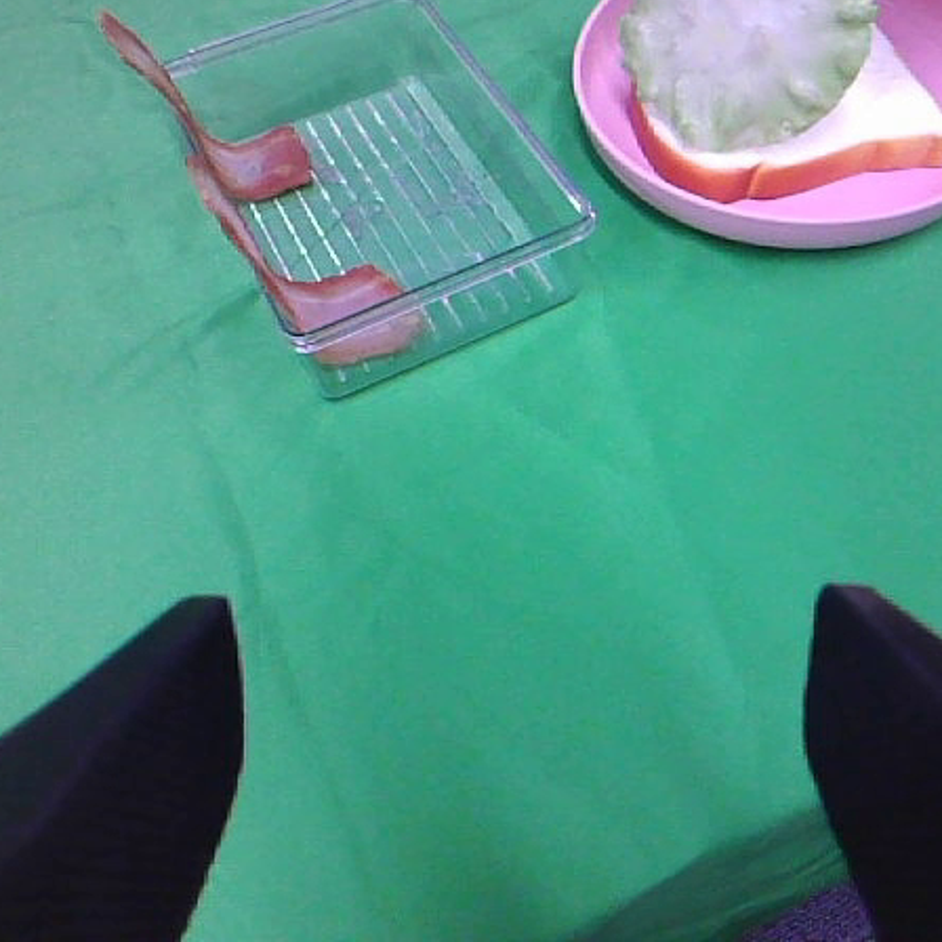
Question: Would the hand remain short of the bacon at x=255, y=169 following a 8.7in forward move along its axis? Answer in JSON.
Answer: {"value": true}

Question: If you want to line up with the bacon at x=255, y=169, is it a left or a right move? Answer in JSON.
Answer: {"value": "left"}

